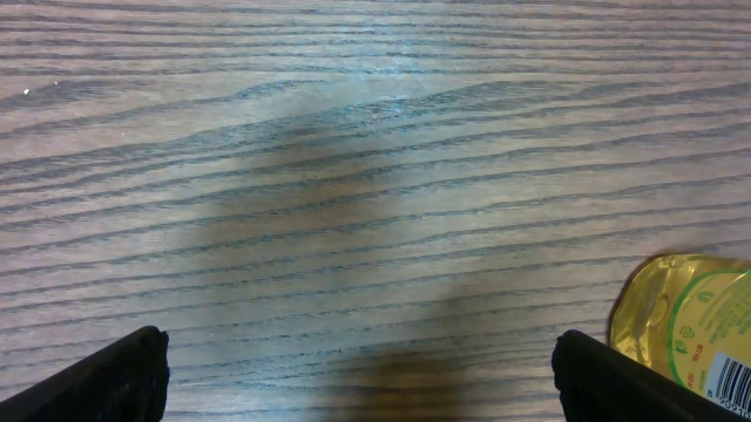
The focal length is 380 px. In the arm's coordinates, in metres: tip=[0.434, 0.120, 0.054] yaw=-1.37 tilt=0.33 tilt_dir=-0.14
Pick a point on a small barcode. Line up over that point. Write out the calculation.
Small barcode: pixel (733, 394)
Going straight down, the gripper lands at: (355, 279)
Error right in the picture ≈ 0.113 m
Error up in the picture ≈ -0.024 m
Picture right, in the arm's axes = (cos(yaw), sin(yaw)) = (cos(-1.37), sin(-1.37)) = (0.199, -0.980)
Picture up, in the arm's axes = (-sin(yaw), cos(yaw)) = (0.980, 0.199)
Move = error right * picture right + error up * picture up = 0.113 * (0.199, -0.980) + (-0.024) * (0.980, 0.199) = (-0.001, -0.116) m
New position = tip + move = (0.434, 0.120) + (-0.001, -0.116) = (0.433, 0.004) m
Distance to move = sqrt((-0.001)^2 + (-0.116)^2) = 0.116 m
Already lined up (within 0.02 m)? 0.116 >= 0.02, so no
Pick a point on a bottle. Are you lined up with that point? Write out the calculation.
Bottle: pixel (682, 314)
Going straight down, the gripper lands at: (355, 279)
Error right in the picture ≈ 0.117 m
Error up in the picture ≈ -0.007 m
Picture right, in the arm's axes = (cos(yaw), sin(yaw)) = (cos(-1.37), sin(-1.37)) = (0.199, -0.980)
Picture up, in the arm's axes = (-sin(yaw), cos(yaw)) = (0.980, 0.199)
Move = error right * picture right + error up * picture up = 0.117 * (0.199, -0.980) + (-0.007) * (0.980, 0.199) = (0.016, -0.116) m
New position = tip + move = (0.434, 0.120) + (0.016, -0.116) = (0.450, 0.004) m
Distance to move = sqrt(0.016^2 + (-0.116)^2) = 0.117 m
Lined up (within 0.02 m)? 0.117 >= 0.02, so no
